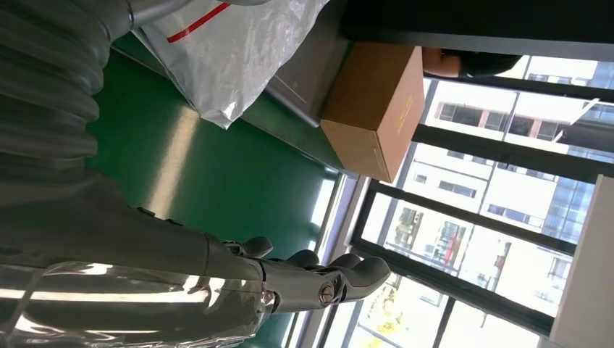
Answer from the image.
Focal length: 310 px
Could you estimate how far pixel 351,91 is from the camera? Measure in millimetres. ~531 mm
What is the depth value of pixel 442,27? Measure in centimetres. ~41.2 cm
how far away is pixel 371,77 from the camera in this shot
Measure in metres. ~0.521 m
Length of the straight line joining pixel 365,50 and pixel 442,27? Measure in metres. ~0.142 m
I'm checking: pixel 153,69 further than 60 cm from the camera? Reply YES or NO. NO
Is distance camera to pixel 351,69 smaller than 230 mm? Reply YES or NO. NO
